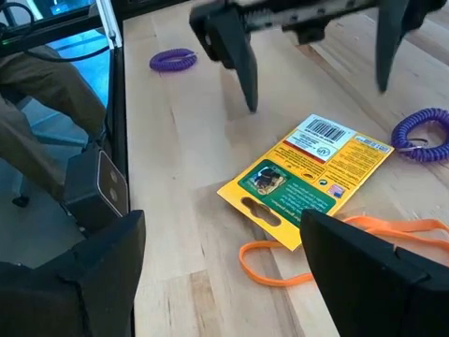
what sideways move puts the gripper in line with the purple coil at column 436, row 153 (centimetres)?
Right by 15.9 cm

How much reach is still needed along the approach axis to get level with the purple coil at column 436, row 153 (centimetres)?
10.9 cm

